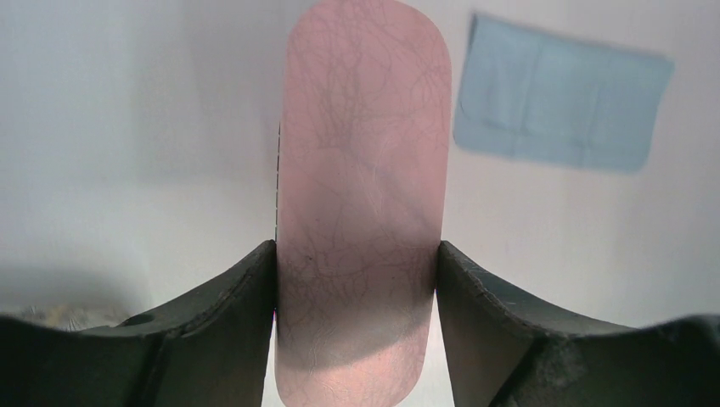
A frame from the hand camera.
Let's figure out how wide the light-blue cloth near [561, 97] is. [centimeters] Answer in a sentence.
The width across the light-blue cloth near [561, 97] works out to 7.6 centimeters.
